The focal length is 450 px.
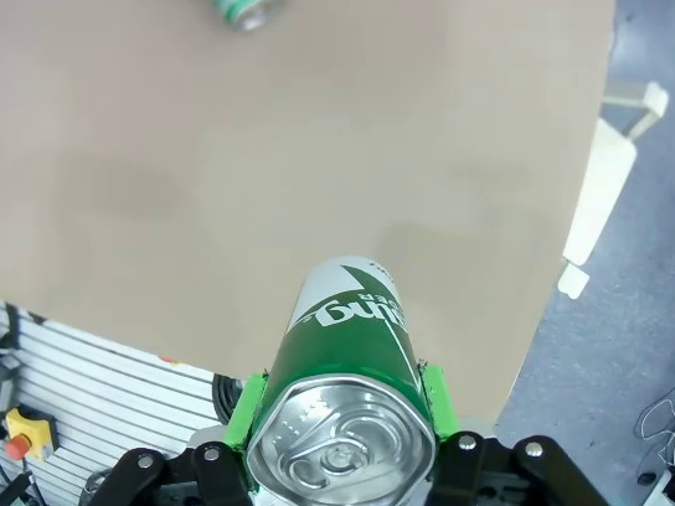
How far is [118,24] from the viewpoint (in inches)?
15.26

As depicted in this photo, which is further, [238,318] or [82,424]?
[82,424]

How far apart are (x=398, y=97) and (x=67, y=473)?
2.749 ft

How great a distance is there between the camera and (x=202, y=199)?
0.421 metres

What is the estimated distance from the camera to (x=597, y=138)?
80.9cm

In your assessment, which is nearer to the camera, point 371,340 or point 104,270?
point 371,340

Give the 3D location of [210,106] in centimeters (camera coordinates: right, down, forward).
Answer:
(-12.1, -14.0, 40.4)

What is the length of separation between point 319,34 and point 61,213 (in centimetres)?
33.0

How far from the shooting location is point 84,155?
416mm

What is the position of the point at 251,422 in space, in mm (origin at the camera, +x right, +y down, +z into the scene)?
(-23, 46, 116)

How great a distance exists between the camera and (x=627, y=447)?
142.2cm

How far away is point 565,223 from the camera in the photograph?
415mm

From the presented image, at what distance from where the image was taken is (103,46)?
0.393m

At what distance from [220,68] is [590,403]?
158.3 centimetres

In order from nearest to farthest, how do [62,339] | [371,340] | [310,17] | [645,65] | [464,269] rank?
[371,340] → [310,17] → [464,269] → [62,339] → [645,65]

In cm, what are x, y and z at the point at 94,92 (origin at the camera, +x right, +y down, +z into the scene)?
(-25.2, -16.7, 40.3)

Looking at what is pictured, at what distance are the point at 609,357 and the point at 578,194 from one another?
4.088ft

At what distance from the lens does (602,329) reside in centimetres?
132.4

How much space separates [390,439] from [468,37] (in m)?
0.391

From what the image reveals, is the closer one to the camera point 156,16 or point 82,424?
point 156,16

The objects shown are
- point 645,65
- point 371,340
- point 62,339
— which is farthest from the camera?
point 645,65

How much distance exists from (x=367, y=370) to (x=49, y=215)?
1.530 feet

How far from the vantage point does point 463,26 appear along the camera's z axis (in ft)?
1.248
